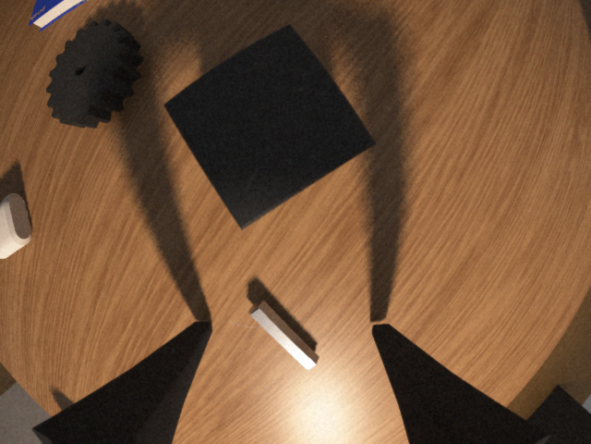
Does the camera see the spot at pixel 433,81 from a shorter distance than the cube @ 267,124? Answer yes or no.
no

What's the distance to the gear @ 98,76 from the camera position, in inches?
2.9 in

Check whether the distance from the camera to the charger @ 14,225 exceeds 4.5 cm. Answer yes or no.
yes

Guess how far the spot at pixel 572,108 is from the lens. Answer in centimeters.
9.1 cm

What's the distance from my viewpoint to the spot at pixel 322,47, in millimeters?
89 mm

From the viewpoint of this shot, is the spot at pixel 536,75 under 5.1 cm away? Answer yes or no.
no

